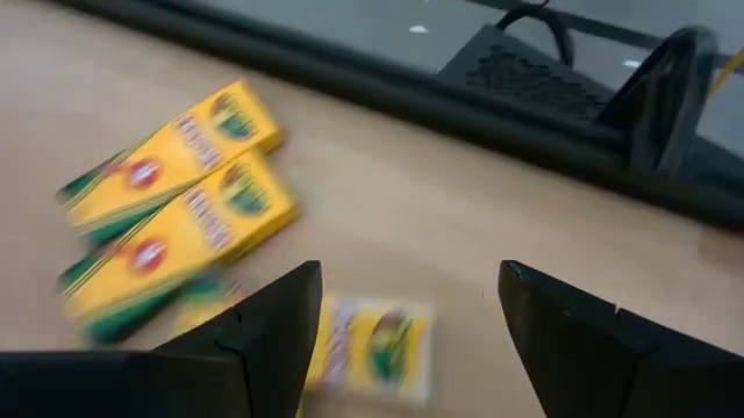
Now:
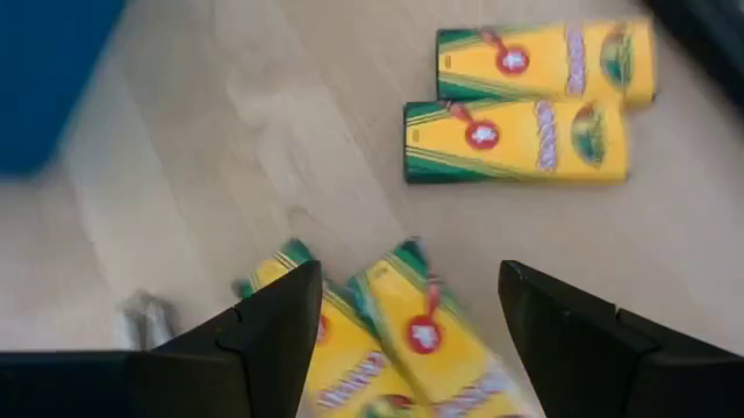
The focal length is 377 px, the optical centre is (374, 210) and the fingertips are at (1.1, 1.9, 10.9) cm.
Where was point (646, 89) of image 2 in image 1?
[271, 129]
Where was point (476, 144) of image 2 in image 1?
[143, 270]
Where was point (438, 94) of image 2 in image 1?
[91, 246]
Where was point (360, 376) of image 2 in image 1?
out of view
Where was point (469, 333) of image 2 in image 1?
out of view
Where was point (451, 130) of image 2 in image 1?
[113, 273]
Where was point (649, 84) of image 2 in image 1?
[270, 123]
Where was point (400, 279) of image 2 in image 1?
out of view
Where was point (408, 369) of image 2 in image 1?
out of view
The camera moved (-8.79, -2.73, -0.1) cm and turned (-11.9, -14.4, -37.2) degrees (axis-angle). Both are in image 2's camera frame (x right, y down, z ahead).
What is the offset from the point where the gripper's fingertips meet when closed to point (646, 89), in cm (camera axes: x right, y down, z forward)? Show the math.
Match in image 1: (271, 129)
Lens distortion: small
Corrected for the turn = (271, 129) rotated by (11.9, 14.4, 37.2) degrees = (457, 30)
Disparity in x = 457 - 646 = -189 px
Pixels from centre = 457 - 374 = 83 px
Depth = (focal length × move right - pixels from centre × move ahead) / disparity = (377 × (-8.79) - 83 × (-0.1)) / (-189) = (-3313.83 - (-8.3)) / (-189) = -3305.53 / (-189) = 17.5 cm
Right of the camera ≈ 12.8 cm
Down from the camera ≈ -5.7 cm
From the fingertips = (right, down, depth) - fingertips = (12.8, -5.7, 17.5) - (1.1, 1.9, 10.9) = (11.7, -7.6, 6.6) cm
If I closed now, would that point be between the fingertips? no
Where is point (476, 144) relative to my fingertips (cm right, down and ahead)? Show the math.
Match in image 1: (143, 270)
Lens distortion: small
Corrected for the turn = (143, 270) rotated by (11.9, 14.4, 37.2) degrees = (282, 83)
Disparity in x = 282 - 476 = -194 px
Pixels from centre = 282 - 374 = -92 px
Depth = (focal length × move right - pixels from centre × move ahead) / disparity = (377 × (-8.79) - (-92) × (-0.1)) / (-194) = (-3313.83 - 9.2) / (-194) = -3323.03 / (-194) = 17.1 cm
Right of the camera = (x - centre x) × depth / focal length = (476 - 374) × 17.1 / 377 = 4.6 cm
Down from the camera = (y - centre y) × depth / focal length = (144 - 210) × 17.1 / 377 = -3.0 cm
From the fingertips = (right, down, depth) - fingertips = (4.6, -3.0, 17.1) - (1.1, 1.9, 10.9) = (3.5, -4.9, 6.2) cm
If I closed now, would that point be between the fingertips? no
